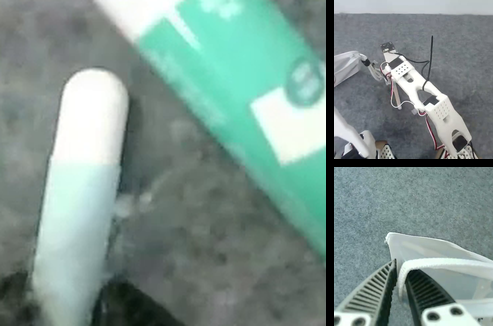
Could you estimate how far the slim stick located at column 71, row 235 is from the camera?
I'd say 11.7 centimetres.
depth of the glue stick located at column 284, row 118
It's about 9.9 centimetres away.
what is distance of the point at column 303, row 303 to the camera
Estimated at 12.2 centimetres.
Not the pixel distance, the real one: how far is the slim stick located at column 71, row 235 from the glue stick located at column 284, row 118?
Best guess: 4.3 centimetres.
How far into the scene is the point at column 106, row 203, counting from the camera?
11.6 centimetres, roughly.
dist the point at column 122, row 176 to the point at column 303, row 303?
Looks like 4.0 centimetres.
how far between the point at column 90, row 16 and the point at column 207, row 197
Somewhere around 3.8 centimetres.
